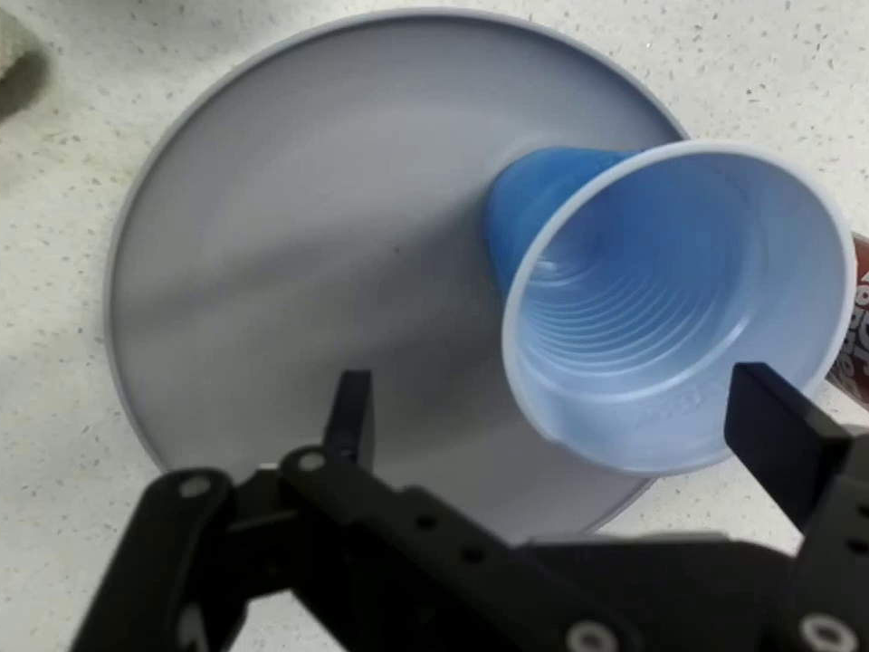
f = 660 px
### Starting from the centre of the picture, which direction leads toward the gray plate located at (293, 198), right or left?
left

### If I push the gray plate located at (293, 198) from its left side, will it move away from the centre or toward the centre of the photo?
toward the centre

